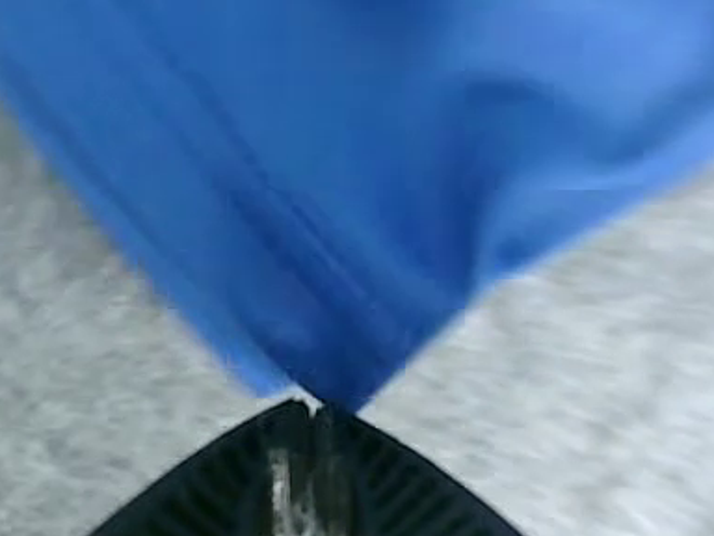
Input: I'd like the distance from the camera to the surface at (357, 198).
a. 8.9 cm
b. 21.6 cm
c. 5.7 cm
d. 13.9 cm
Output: d
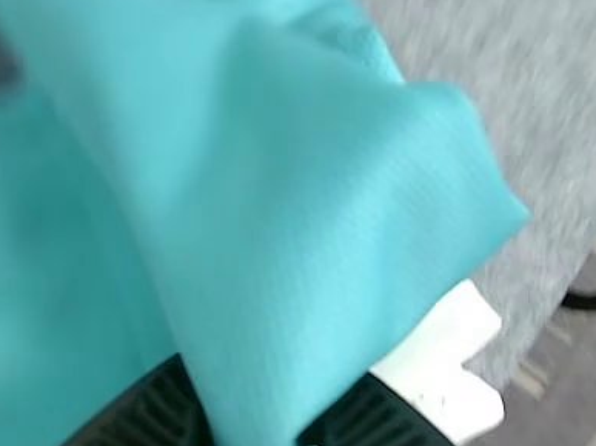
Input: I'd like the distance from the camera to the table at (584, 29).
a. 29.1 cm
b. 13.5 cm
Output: a
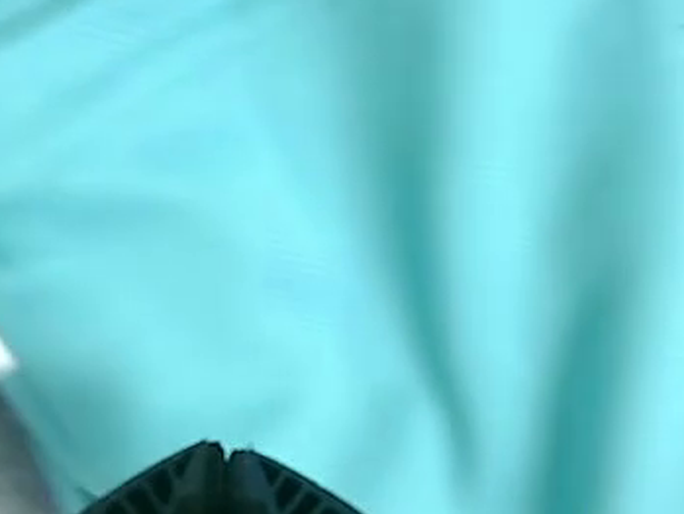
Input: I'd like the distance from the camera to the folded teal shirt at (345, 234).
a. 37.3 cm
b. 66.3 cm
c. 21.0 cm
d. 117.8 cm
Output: c
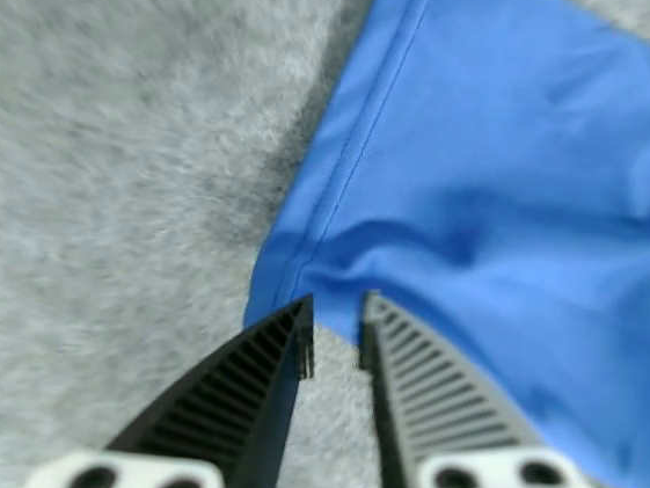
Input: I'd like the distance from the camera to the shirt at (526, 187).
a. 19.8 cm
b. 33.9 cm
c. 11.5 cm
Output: a
